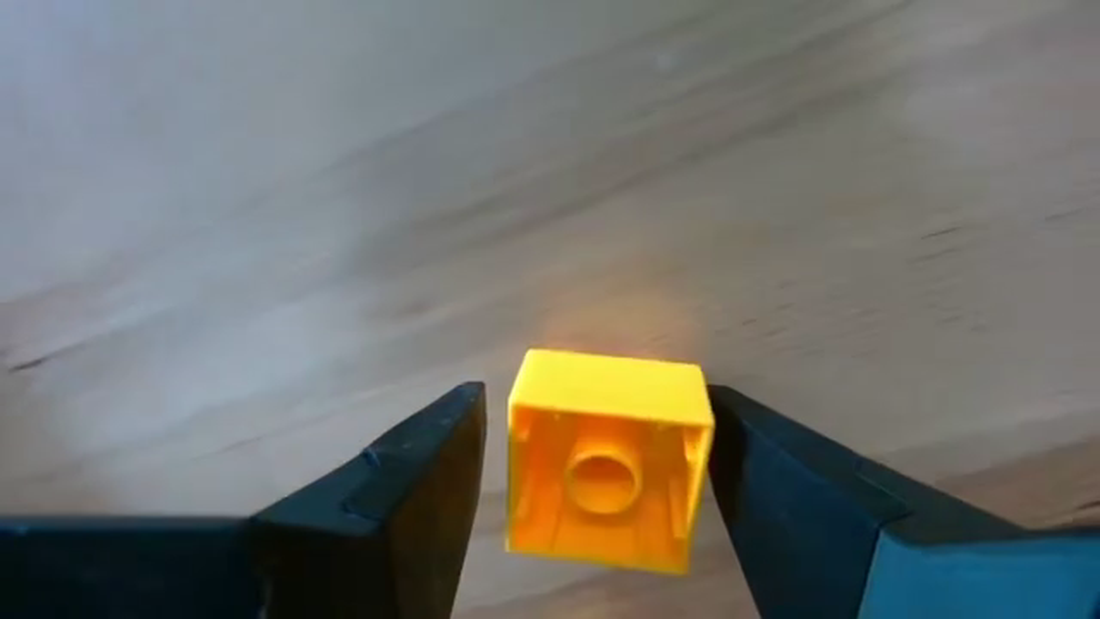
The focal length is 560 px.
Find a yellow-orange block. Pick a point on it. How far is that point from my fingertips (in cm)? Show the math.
Where the fingertips would meet: pixel (605, 412), depth ≈ 11.0 cm
Yellow-orange block: pixel (609, 413), depth ≈ 8.8 cm
Ahead = object depth - fingertip depth = 8.8 - 11.0 = -2.2 cm
Right of the fingertips ≈ -0.1 cm
Down from the fingertips ≈ -0.4 cm
Total distance = √(ahead² + right² + down²) = √((-2.2)² + (-0.1)² + (-0.4)²) = 2.2 cm
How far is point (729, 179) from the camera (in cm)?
9.3
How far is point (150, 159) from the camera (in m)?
0.105
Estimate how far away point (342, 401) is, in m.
0.121
